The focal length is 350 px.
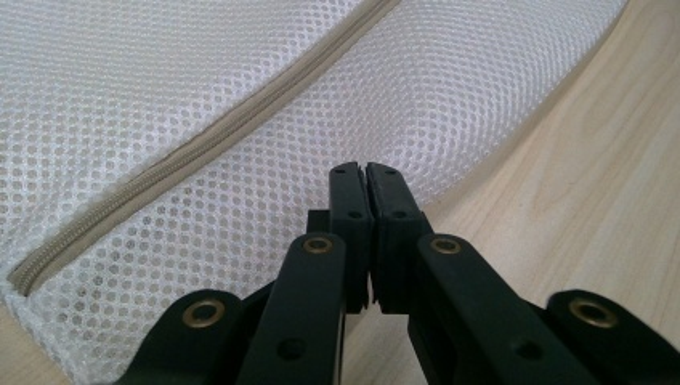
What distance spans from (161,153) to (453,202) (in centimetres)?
9.8

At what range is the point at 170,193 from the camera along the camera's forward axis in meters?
0.108

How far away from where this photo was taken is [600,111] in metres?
0.160

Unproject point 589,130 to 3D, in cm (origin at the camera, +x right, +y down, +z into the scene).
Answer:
(11.1, -2.8, 15.4)

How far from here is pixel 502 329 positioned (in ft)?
0.177

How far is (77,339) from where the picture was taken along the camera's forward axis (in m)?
0.091

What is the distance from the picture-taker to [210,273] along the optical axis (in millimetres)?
102

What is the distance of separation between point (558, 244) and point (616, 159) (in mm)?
53

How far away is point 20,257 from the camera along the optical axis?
9.3cm

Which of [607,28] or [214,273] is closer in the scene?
[214,273]

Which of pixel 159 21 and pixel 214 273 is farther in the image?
pixel 159 21

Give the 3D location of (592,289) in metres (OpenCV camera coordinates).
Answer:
(0.093, 0.036, 0.127)

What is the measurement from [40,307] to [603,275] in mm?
182

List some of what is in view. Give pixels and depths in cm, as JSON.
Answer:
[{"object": "beige zipper", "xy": [199, 145], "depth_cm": 11.2}]

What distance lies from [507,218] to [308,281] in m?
0.100

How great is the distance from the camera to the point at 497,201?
0.137 metres

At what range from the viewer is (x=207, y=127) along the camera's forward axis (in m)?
0.113

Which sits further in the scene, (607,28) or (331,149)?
(607,28)
